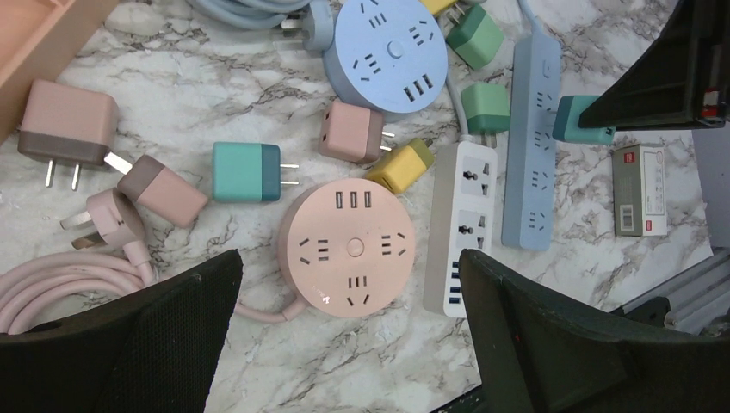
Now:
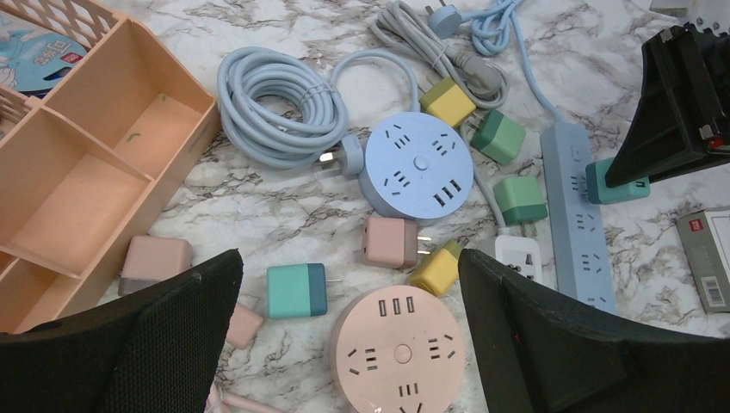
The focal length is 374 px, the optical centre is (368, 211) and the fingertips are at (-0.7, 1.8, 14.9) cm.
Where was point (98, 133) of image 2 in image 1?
out of view
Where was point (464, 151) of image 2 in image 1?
[441, 45]
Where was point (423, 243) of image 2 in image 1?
[385, 140]
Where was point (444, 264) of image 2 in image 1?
[407, 162]
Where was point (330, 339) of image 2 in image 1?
[280, 228]
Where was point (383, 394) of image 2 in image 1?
[332, 284]
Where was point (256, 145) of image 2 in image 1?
out of view
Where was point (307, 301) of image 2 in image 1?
[259, 184]
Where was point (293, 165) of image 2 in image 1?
[252, 26]
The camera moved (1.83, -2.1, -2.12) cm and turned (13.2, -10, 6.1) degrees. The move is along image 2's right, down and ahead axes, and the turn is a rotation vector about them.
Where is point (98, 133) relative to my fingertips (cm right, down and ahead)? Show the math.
Match in image 1: out of view, so can't triangulate
Depth ≈ 28.1 cm
Right of the camera ≈ -20.6 cm
Down from the camera ≈ -5.9 cm
From the fingertips = (right, down, depth) - fingertips = (-20.6, -5.9, 28.1) - (-0.7, 1.8, 14.9) = (-19.9, -7.7, 13.2) cm
Is that point where the fingertips would close? no
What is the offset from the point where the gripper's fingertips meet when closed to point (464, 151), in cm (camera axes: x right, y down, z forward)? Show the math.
Match in image 1: (441, 45)
Lens distortion: small
Without the rotation = (441, 45) rotated by (-13.2, 10, -6.1) degrees = (490, 125)
Parallax in x = 490 - 464 = 26 px
Pixels from centre = 490 - 368 = 122 px
Depth = (focal length * move right - pixels from centre * move ahead) / parallax = (374 * 1.83 - 122 * (-2.12)) / 26 = (684.42 - (-258.64)) / 26 = 943.06 / 26 = 36.3 cm
Right of the camera = (x - centre x) * depth / focal length = (464 - 368) * 36.3 / 374 = 9.3 cm
Down from the camera = (y - centre y) * depth / focal length = (151 - 211) * 36.3 / 374 = -5.8 cm
From the fingertips = (right, down, depth) - fingertips = (9.3, -5.8, 36.3) - (-0.7, 1.8, 14.9) = (10.0, -7.6, 21.4) cm
Is that point where the fingertips would close? no
